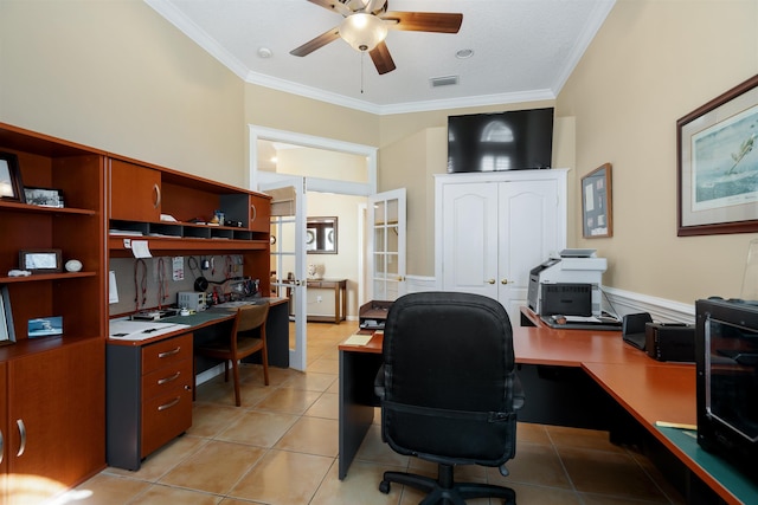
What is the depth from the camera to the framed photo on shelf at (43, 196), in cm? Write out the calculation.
Edge pixels: (23, 195), (64, 199)
Real size across the view ≈ 22.9 cm
Apparent size = √((64 − 23)² + (199 − 195)²) = 41 px
Focal length ≈ 330 px
Distance from the camera = focal length × real size / apparent size = 330 × 22.9 / 41 = 184.3 cm
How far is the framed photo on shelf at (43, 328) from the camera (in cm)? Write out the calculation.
Edge pixels: (27, 328), (63, 325)
Real size across the view ≈ 21.0 cm
Apparent size = √((63 − 27)² + (328 − 325)²) = 36 px
Distance from the camera = focal length × real size / apparent size = 330 × 21.0 / 36 = 192.5 cm
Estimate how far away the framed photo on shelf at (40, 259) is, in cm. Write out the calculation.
Edge pixels: (18, 261), (62, 260)
Real size across the view ≈ 24.3 cm
Apparent size = √((62 − 18)² + (261 − 260)²) = 44 px
Distance from the camera = focal length × real size / apparent size = 330 × 24.3 / 44 = 182.2 cm
